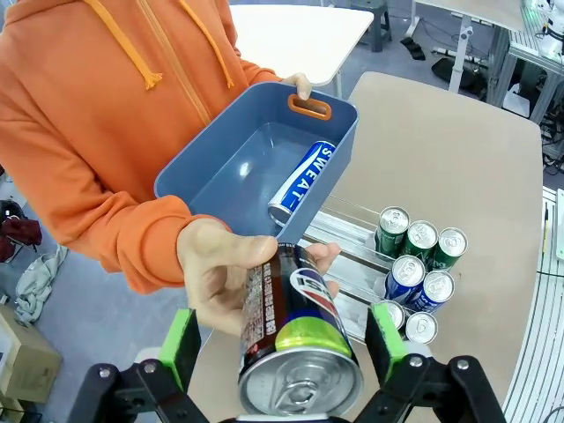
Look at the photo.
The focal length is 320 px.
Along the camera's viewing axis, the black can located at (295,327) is 13.2cm out.
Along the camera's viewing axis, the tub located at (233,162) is 52.3cm out.
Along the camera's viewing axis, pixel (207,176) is 49.5cm out.
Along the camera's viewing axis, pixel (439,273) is 44.4cm out.
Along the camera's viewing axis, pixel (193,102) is 45.9cm out.
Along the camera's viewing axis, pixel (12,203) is 172.1cm out.
